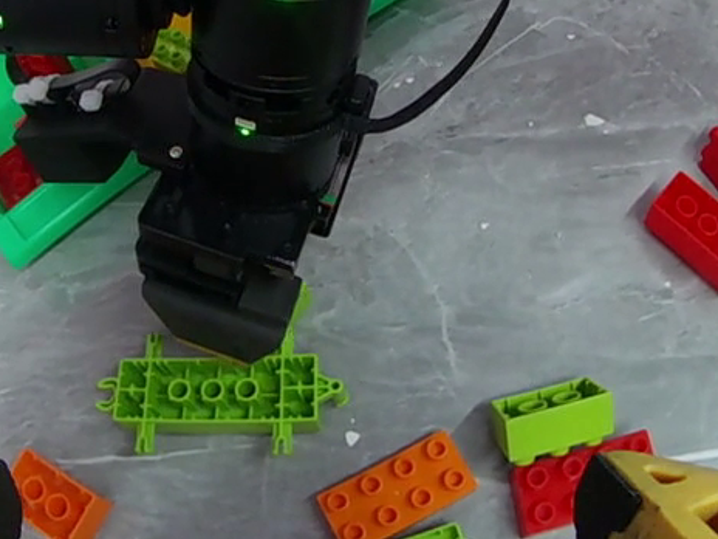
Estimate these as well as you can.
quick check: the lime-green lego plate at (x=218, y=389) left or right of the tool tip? Left.
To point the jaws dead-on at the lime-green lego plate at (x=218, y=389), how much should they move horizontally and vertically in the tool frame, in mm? You'd move 39 millimeters to the left and 134 millimeters down.
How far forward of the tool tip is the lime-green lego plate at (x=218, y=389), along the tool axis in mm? Around 155 millimeters to go.
